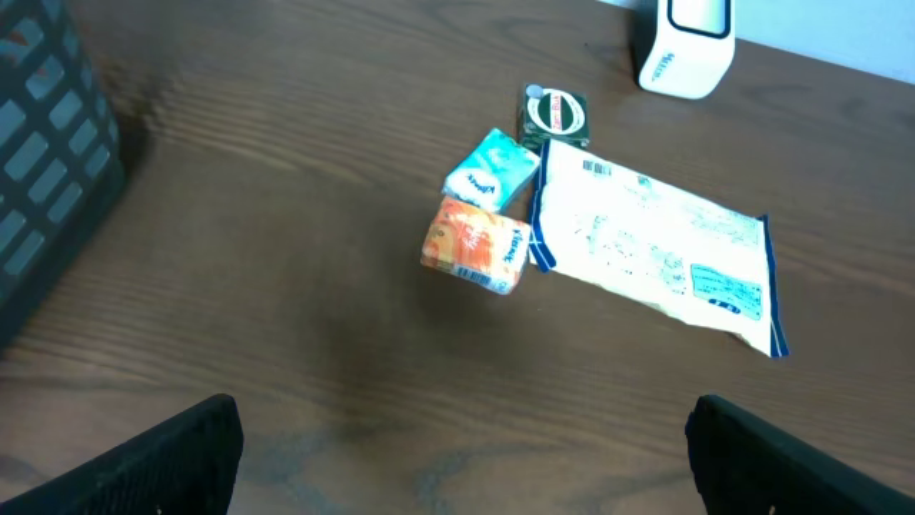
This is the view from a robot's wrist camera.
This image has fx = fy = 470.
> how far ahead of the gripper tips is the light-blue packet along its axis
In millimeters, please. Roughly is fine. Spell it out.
two hundred eighty-nine millimetres
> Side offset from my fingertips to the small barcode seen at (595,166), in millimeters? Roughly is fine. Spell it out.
one hundred eleven millimetres right
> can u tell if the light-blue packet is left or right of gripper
right
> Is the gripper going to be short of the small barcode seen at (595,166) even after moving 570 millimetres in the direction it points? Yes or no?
no
